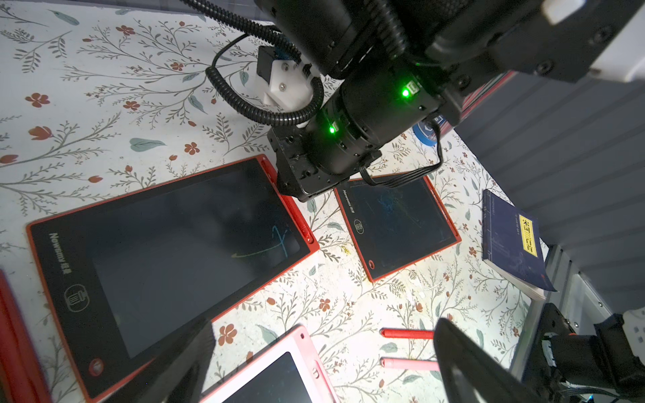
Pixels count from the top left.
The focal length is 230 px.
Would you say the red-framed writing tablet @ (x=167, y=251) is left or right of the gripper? Left.
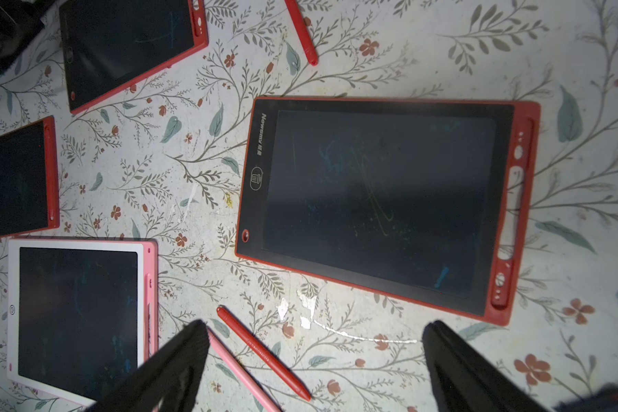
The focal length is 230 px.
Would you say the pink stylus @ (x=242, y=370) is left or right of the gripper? Left.
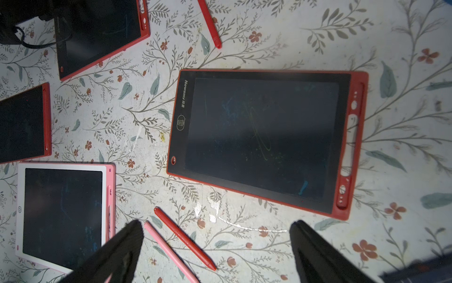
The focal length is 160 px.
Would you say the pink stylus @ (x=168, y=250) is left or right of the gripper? Left.
